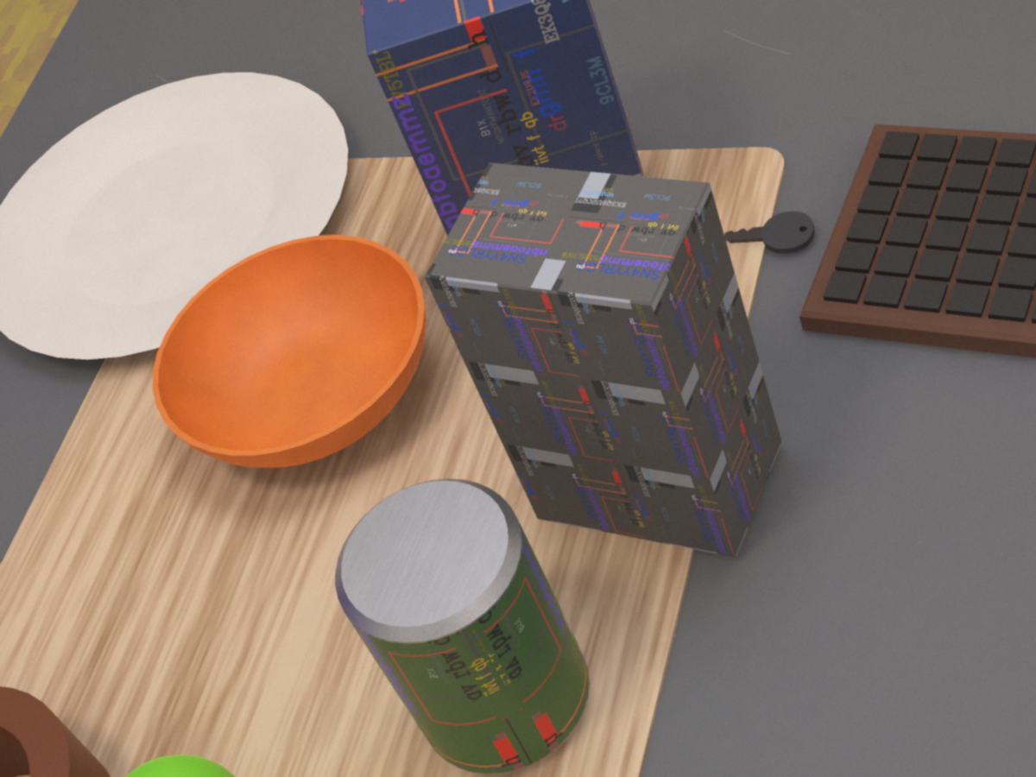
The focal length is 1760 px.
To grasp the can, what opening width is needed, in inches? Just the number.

2.8

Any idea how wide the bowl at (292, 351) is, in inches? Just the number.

5.5

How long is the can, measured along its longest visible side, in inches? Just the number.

5.0

